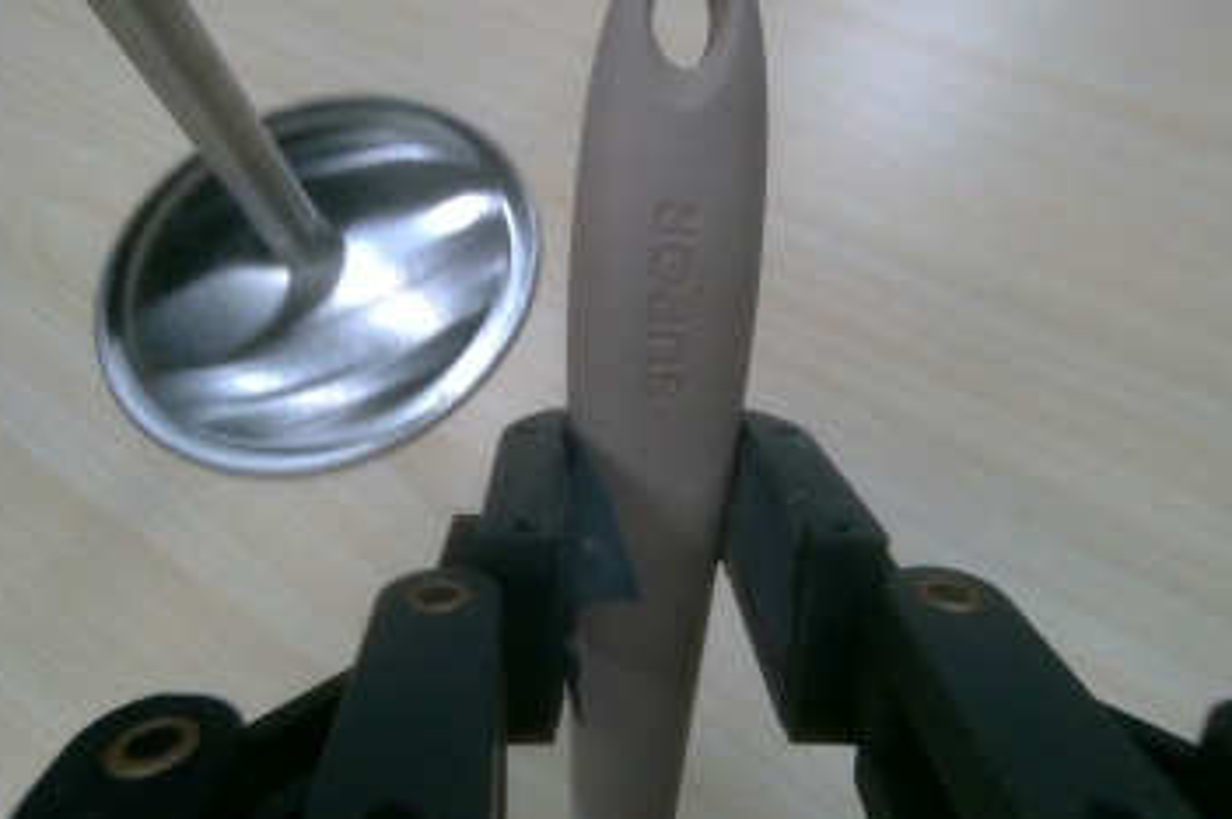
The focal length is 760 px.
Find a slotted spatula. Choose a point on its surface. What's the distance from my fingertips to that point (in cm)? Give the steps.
Where the fingertips would meet: pixel (635, 477), depth ≈ 11.2 cm
Slotted spatula: pixel (663, 330), depth ≈ 8.4 cm
Forward = object depth - fingertip depth = 8.4 - 11.2 = -2.8 cm
Right of the fingertips ≈ 0.1 cm
Down from the fingertips ≈ -1.8 cm
Total distance = √(forward² + right² + down²) = √((-2.8)² + 0.1² + (-1.8)²) = 3.3 cm
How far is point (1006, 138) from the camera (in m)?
0.249
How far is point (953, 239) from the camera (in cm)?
23.7
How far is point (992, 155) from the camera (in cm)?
24.7
